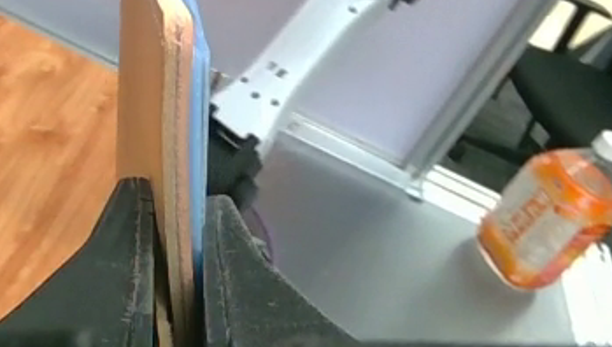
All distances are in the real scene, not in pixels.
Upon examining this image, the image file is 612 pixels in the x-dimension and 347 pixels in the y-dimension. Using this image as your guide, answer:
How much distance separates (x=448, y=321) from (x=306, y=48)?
0.356 m

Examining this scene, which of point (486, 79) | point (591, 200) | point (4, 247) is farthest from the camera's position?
point (486, 79)

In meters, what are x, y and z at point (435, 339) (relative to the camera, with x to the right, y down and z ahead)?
(0.128, 0.167, 0.818)

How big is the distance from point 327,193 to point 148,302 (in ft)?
2.693

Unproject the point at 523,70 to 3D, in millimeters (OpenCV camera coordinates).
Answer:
(660, -323, 2448)

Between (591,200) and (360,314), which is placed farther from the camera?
(591,200)

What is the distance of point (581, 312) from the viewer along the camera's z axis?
3.163 ft

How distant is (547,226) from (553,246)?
0.024 metres

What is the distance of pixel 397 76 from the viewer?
0.944 m

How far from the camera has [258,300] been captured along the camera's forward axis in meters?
0.091

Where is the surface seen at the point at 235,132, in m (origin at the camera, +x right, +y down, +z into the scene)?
(-0.060, -0.035, 0.635)

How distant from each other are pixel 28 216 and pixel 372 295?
1.189 feet

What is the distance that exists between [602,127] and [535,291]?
154.6cm

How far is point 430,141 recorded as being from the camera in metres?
0.977

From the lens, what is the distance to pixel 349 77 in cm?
95.5

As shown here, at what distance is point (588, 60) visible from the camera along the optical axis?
2734mm

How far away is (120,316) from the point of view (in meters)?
0.083

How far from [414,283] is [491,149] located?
2016mm

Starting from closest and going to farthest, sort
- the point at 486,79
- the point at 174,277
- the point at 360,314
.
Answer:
the point at 174,277 → the point at 360,314 → the point at 486,79

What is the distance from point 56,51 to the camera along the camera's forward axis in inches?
34.03

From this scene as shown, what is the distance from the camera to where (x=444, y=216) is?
987mm

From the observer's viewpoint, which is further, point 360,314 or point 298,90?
point 360,314

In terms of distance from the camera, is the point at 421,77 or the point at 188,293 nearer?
the point at 188,293
